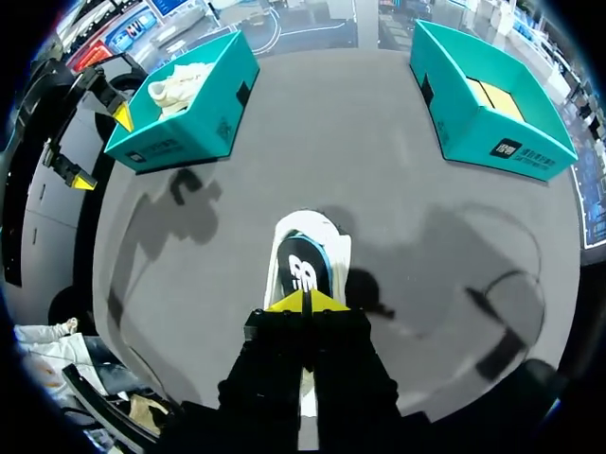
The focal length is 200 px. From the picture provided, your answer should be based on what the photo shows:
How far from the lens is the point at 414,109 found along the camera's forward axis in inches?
12.34

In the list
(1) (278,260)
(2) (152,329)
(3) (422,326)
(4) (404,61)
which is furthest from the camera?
(4) (404,61)

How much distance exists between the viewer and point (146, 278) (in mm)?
332

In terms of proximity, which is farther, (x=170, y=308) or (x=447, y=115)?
(x=170, y=308)

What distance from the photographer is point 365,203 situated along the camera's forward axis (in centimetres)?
29.0

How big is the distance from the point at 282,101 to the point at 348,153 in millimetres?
194

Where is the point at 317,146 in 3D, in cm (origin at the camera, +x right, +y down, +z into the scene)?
(1.7, -12.3, 32.8)

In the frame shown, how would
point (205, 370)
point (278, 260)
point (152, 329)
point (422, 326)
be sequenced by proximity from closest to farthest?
1. point (278, 260)
2. point (422, 326)
3. point (205, 370)
4. point (152, 329)

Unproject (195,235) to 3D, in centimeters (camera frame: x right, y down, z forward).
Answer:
(-20.8, 3.1, 33.1)

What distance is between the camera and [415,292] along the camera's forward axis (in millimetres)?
244

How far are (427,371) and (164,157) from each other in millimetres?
653

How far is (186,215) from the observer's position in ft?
1.14

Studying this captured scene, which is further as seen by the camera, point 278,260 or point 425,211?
point 425,211

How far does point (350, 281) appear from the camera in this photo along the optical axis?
0.27m

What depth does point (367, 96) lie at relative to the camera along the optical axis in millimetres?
339

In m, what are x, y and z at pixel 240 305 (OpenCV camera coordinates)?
(-0.107, 0.138, 0.285)

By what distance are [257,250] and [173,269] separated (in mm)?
193

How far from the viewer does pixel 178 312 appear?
299 mm

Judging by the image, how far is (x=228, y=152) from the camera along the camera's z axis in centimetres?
35.4

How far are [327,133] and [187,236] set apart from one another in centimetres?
32.2

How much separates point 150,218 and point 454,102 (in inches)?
25.27

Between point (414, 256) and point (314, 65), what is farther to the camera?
point (314, 65)

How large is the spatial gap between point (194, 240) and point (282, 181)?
19.7 cm
